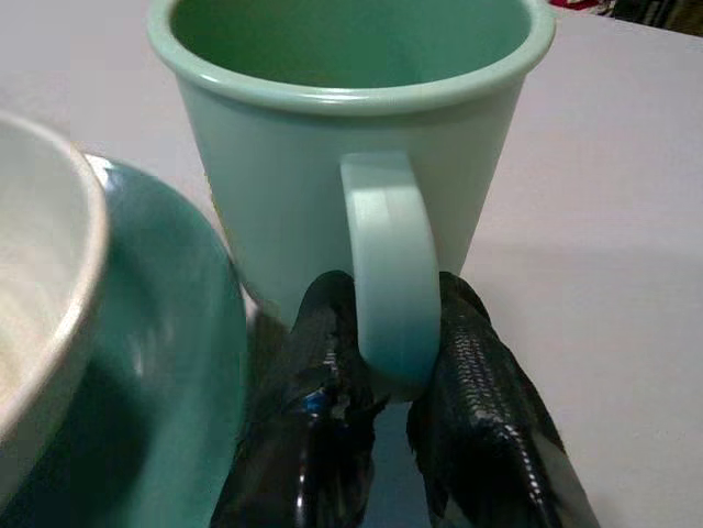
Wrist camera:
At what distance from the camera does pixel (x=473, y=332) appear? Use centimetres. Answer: Close to 6.5 cm.
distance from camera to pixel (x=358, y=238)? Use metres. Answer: I'd estimate 0.065 m.
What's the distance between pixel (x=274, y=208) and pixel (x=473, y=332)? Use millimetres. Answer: It comes to 47 mm.
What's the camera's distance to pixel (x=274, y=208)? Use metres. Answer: Depth: 0.090 m.
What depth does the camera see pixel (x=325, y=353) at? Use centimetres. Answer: Its depth is about 6.1 cm.
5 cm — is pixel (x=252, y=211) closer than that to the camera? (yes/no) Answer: No.
